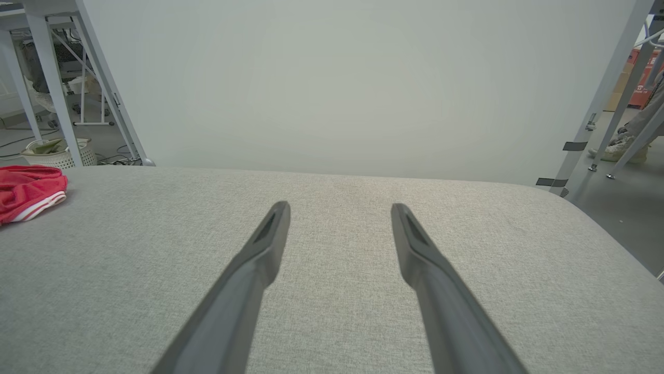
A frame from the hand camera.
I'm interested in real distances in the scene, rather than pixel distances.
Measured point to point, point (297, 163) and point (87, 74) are 241.7 cm apart.
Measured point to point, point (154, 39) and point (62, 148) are 112.5 cm apart.
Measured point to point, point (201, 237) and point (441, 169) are 54.6 cm apart.
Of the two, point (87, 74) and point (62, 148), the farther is point (87, 74).
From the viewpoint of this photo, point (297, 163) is 70.9 cm away.
